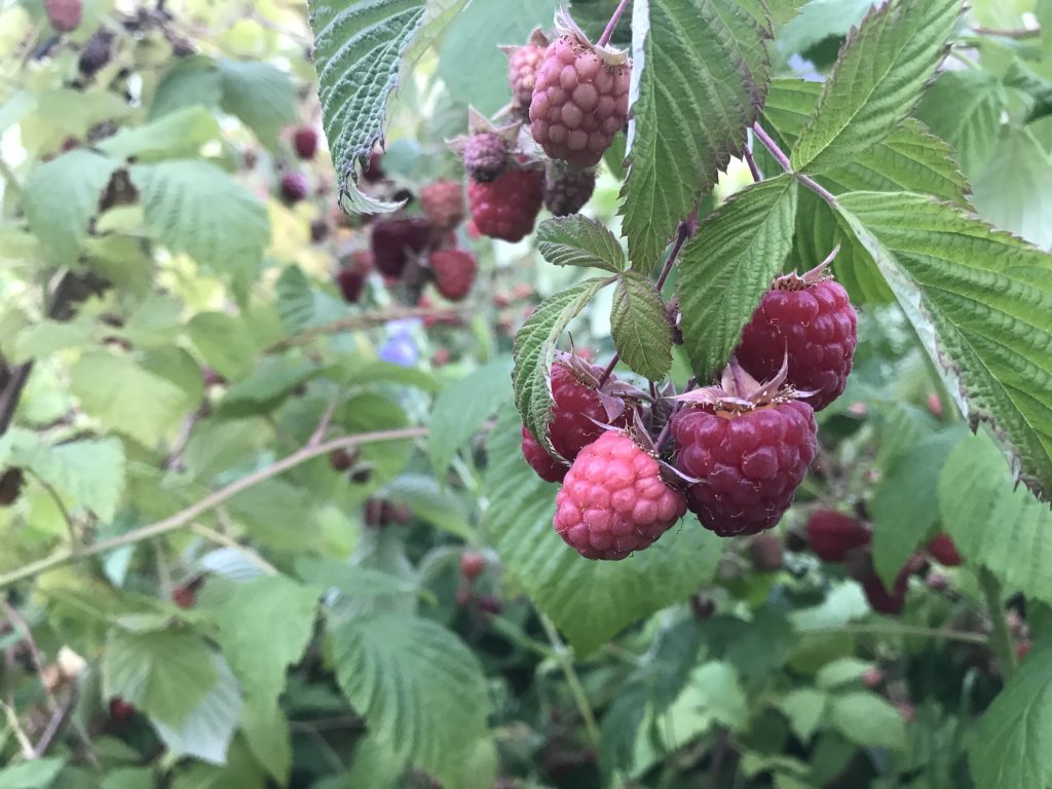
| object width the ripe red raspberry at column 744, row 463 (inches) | 0.7 |
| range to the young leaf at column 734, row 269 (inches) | 6.3 |
